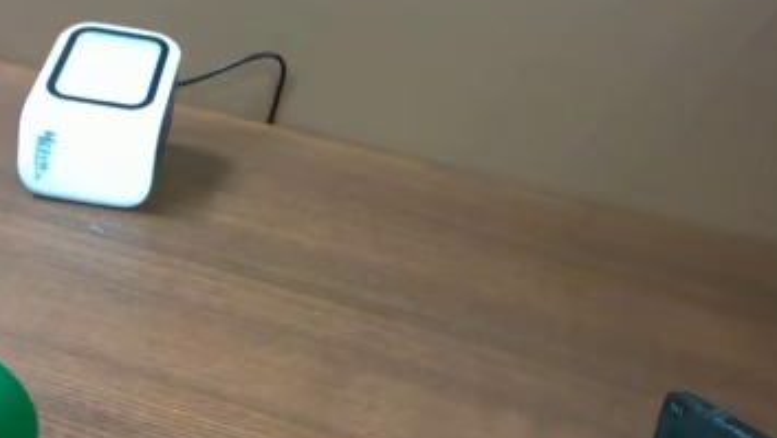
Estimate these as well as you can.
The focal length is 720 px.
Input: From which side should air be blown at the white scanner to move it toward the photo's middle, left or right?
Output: left
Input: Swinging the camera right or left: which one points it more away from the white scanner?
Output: right
